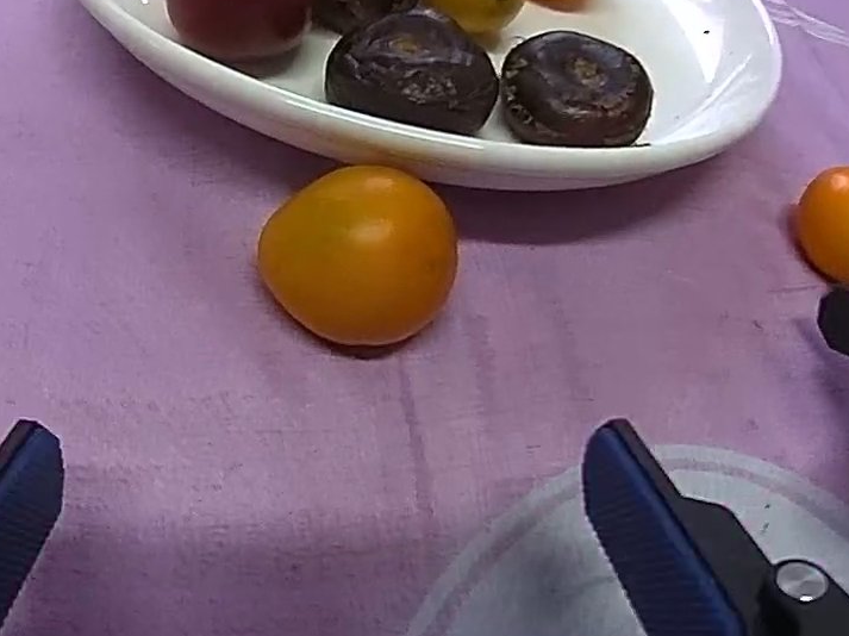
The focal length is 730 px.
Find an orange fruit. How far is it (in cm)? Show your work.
Pixel: (361, 251)
Endpoints: (297, 321), (429, 189)
Apparent size = sqrt((429 - 297)^2 + (321 - 189)^2) = 187 px
Physical size: about 3.7 cm
Depth = focal length * physical size / apparent size = 730 * 3.7 / 187 = 14.4 cm
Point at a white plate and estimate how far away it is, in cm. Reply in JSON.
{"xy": [672, 4], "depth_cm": 26.0}
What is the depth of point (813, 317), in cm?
17.9
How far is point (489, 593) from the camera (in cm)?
12.5
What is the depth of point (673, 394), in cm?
15.8
